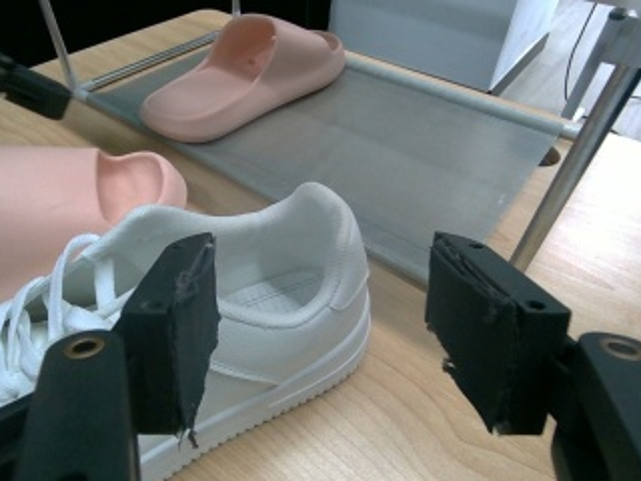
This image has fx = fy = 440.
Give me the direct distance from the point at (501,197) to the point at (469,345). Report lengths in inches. About 12.3 inches
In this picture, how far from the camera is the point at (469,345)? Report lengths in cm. About 8.6 centimeters
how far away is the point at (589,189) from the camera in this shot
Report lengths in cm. About 38.7 centimeters
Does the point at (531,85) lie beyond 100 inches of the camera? No
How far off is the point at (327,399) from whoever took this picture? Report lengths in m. About 0.242 meters
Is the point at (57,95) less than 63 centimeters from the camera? Yes
